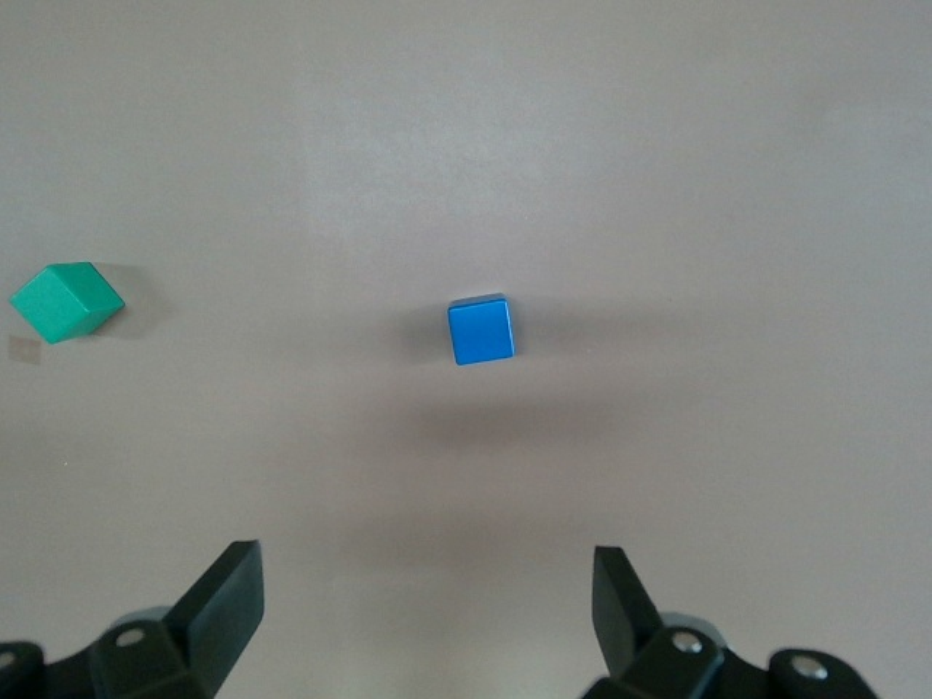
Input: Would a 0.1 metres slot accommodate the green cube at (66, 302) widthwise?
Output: yes
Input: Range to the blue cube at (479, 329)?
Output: approx. 0.464 metres
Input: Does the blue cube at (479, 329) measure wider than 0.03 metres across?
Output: yes
